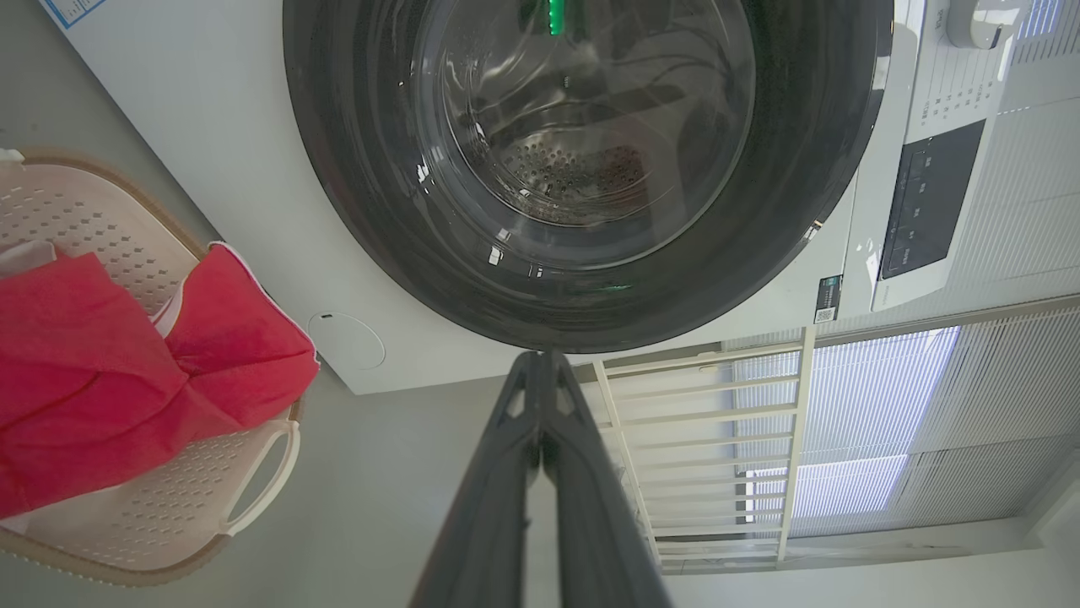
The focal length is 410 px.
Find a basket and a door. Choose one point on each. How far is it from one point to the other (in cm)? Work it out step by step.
Basket: pixel (169, 480), depth ≈ 32.3 cm
Door: pixel (380, 220), depth ≈ 38.4 cm
Offset in the image plane ≈ 27.4 cm
Depth offset = 38.4 - 32.3 = 6.1 cm
Total distance = sqrt(offset in the image plane^2 + depth offset^2) = sqrt(27.4^2 + 6.1^2) = 28.1 cm
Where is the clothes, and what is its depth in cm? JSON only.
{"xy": [102, 355], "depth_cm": 24.2}
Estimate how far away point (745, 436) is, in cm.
164.1
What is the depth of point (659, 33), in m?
0.322
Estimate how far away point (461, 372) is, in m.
0.557
